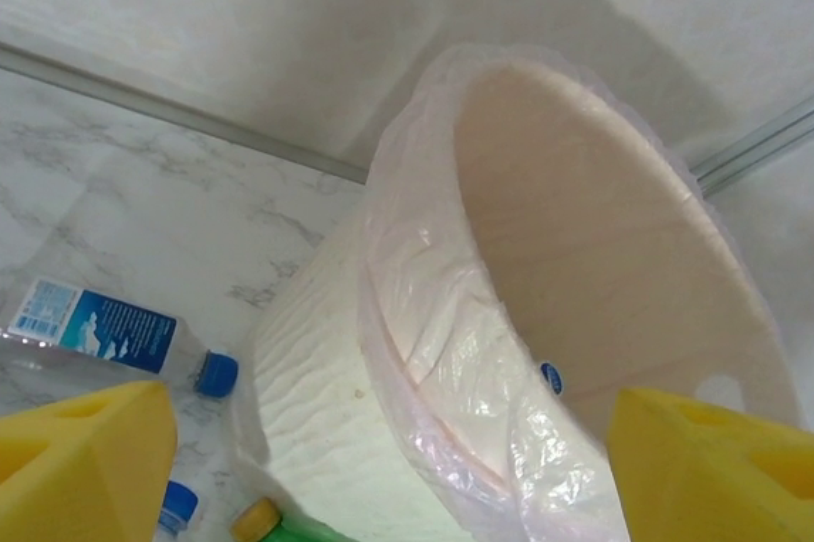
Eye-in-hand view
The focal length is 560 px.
### To centre the small bottle near 36,321 in a zoomed-in view, which direction should the view window pan, left or right?
left

### Which half of the picture (left or right) would you mask so that the small bottle near 36,321 stays visible?
right

